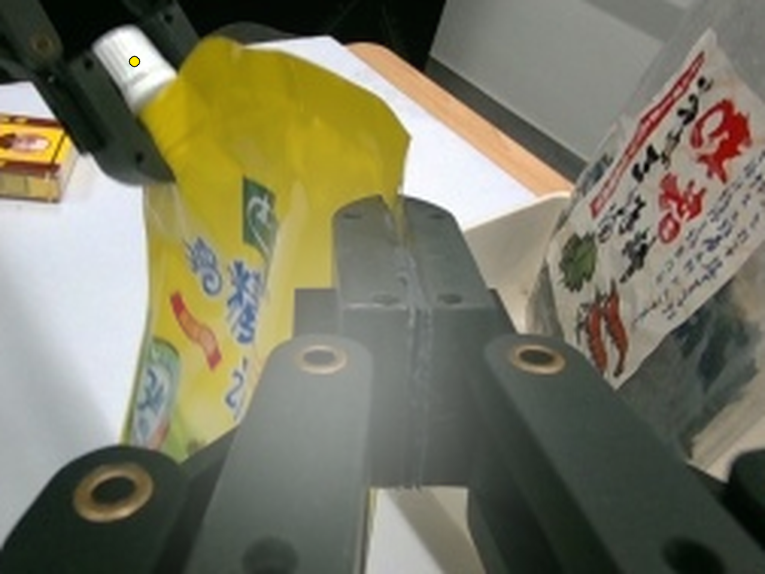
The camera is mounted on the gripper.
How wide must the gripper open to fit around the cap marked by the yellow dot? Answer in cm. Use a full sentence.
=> The true width of the cap marked by the yellow dot is 1.4 cm.
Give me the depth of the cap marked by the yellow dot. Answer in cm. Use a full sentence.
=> Seen from the camera, the cap marked by the yellow dot lies at a depth of 17.5 cm.
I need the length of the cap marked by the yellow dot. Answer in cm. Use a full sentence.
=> At full length, the cap marked by the yellow dot measures close to 2.1 cm.
